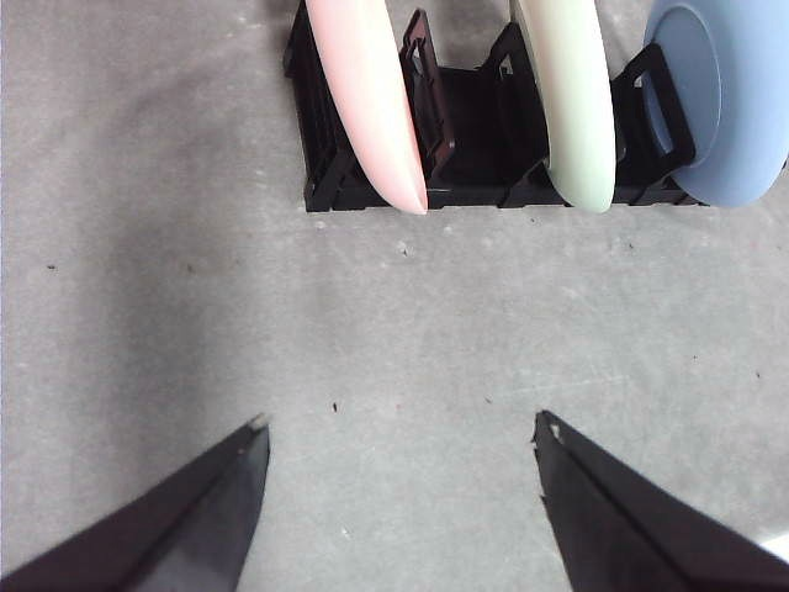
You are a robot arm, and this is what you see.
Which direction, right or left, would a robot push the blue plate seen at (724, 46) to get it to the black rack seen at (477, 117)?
Left.

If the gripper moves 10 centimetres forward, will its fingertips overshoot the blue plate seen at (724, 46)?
No.

